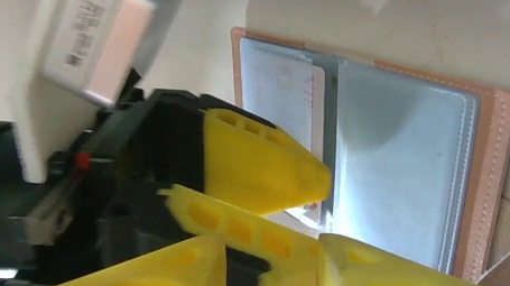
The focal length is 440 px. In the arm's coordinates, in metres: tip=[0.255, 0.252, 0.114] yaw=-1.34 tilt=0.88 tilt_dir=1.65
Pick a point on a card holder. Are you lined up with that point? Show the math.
Card holder: at (445, 227)
Spot straight below the gripper: (486, 136)
Error right in the picture ≈ -0.007 m
Error up in the picture ≈ -0.040 m
Picture right, in the arm's axes = (cos(yaw), sin(yaw)) = (cos(-1.34), sin(-1.34)) = (0.229, -0.973)
Picture up, in the arm's axes = (-sin(yaw), cos(yaw)) = (0.973, 0.229)
Move = error right * picture right + error up * picture up = -0.007 * (0.229, -0.973) + (-0.040) * (0.973, 0.229) = (-0.041, -0.002) m
Goal = tip + move = (0.255, 0.252) + (-0.041, -0.002) = (0.214, 0.250) m
Distance to move = sqrt((-0.041)^2 + (-0.002)^2) = 0.041 m
Lined up (within 0.02 m)? 0.041 >= 0.02, so no
